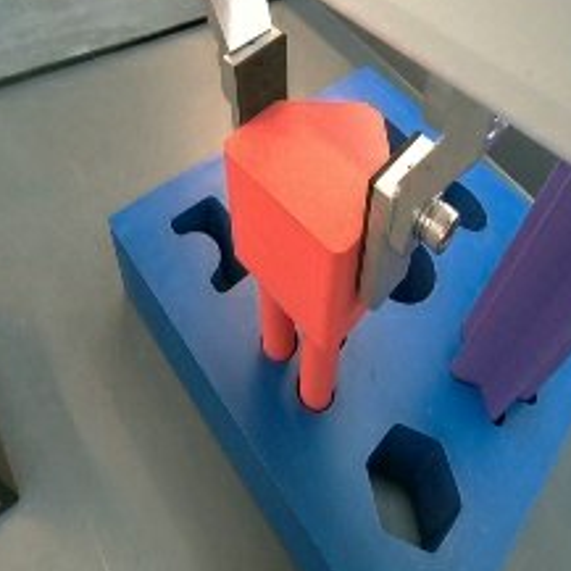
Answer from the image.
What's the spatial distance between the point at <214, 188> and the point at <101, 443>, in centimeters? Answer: About 12.7 cm
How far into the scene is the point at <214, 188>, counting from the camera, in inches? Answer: About 10.0 in
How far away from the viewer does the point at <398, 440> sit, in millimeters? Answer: About 202 mm
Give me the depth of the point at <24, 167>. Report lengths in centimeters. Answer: About 31.6 cm
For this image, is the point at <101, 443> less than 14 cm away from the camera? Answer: No
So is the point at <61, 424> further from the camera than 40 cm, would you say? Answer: No
